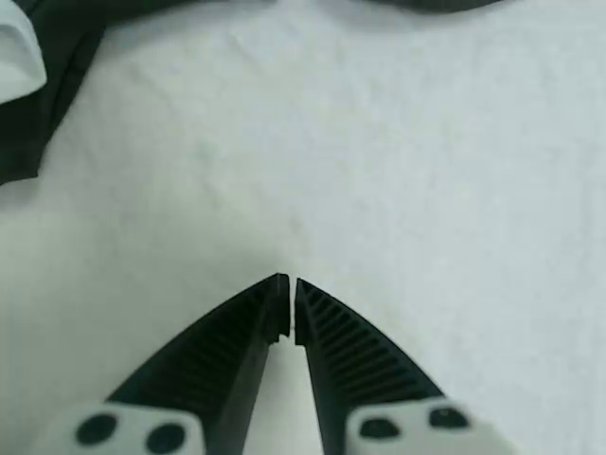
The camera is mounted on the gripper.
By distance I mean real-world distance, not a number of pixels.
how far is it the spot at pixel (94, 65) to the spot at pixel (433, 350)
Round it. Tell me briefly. Estimated: 0.15 m.
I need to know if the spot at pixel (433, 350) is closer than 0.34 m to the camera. yes
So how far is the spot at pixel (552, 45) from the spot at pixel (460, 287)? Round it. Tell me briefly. Roughly 0.09 m in a straight line.
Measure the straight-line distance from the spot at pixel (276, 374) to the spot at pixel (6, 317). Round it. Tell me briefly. About 0.09 m apart.
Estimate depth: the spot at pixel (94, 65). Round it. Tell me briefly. The spot at pixel (94, 65) sits about 0.15 m away.
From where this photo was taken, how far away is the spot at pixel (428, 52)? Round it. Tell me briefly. Estimated at 0.15 m.
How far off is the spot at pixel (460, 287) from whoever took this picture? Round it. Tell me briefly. 0.14 m, roughly.
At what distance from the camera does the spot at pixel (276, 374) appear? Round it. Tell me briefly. About 0.14 m from the camera.
